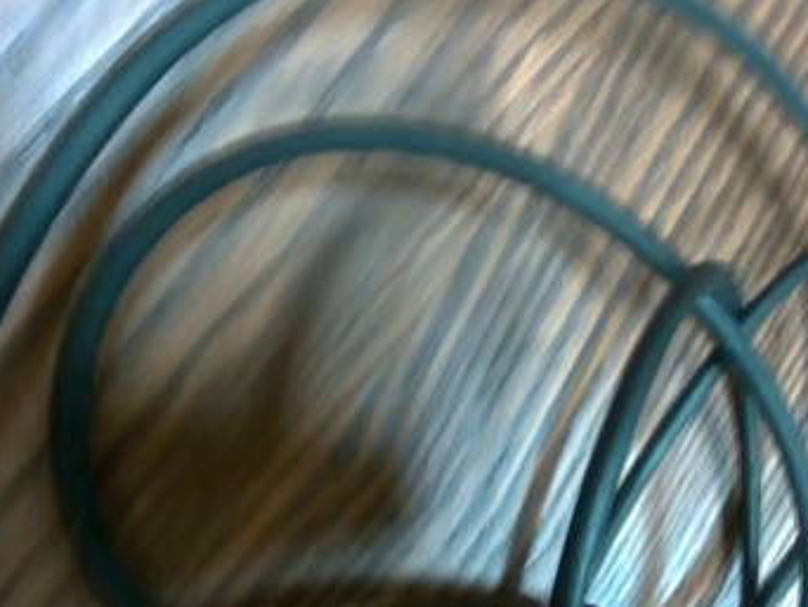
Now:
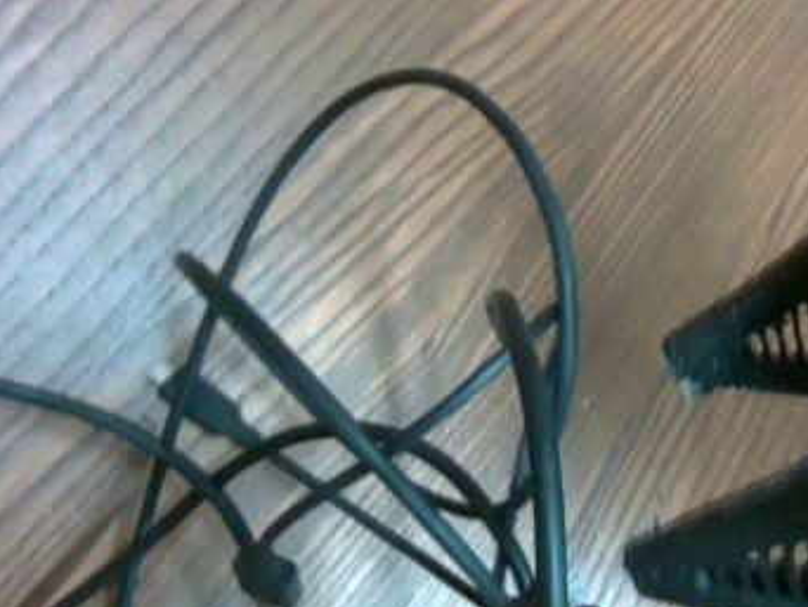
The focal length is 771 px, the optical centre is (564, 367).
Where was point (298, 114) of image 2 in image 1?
out of view
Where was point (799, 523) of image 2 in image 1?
moved
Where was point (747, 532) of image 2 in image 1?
moved
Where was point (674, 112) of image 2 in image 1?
out of view
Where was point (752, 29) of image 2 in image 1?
out of view
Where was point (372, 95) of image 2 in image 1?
out of view
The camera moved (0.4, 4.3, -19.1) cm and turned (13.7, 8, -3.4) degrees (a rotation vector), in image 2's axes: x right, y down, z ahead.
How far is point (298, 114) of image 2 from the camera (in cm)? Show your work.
Match in image 1: out of view, so can't triangulate
Depth by eye ≈ 27.0 cm
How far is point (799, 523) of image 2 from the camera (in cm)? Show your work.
Match in image 1: it moved, so can't triangulate
Depth by eye ≈ 14.2 cm
